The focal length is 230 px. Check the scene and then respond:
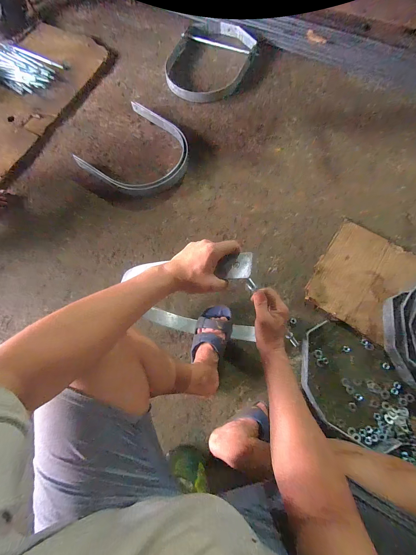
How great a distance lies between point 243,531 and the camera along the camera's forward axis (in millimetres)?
291

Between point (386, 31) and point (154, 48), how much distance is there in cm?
124.5

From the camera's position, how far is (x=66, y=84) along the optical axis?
1.150m

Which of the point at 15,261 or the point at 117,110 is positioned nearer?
the point at 15,261

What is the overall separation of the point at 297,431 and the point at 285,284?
529mm

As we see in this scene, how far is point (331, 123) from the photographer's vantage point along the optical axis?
1.057 m

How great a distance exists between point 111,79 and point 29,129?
18.56 inches

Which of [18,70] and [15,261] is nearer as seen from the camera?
[15,261]

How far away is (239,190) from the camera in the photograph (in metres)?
0.965

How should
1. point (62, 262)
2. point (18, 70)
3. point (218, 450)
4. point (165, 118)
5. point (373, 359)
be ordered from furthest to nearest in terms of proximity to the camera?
point (18, 70) > point (165, 118) > point (62, 262) > point (373, 359) > point (218, 450)

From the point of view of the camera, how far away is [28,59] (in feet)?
3.907

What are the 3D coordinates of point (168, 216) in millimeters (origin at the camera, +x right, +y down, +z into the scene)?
(-162, -248, 932)

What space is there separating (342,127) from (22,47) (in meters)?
1.733

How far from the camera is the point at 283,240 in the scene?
893 millimetres

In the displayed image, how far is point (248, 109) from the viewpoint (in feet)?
3.611

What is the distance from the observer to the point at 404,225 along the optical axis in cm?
86.7

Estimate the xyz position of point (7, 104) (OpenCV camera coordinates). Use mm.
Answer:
(-951, -818, 1084)

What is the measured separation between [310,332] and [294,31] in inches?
61.38

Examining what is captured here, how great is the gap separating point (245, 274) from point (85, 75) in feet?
4.768

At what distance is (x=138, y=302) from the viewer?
334mm

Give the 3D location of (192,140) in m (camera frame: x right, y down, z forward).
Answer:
(-0.069, -0.617, 1.031)

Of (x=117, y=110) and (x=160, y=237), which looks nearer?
(x=160, y=237)

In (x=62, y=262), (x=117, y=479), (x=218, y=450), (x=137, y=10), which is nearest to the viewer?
(x=117, y=479)
